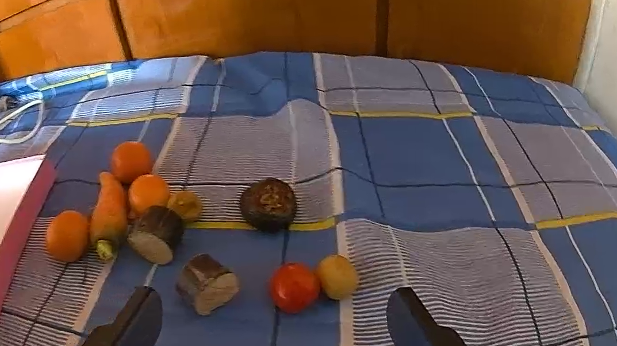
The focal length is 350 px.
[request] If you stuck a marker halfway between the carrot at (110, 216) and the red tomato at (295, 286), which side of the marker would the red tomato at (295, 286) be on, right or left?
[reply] right
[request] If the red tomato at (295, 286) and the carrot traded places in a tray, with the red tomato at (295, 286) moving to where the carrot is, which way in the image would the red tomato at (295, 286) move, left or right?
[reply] left
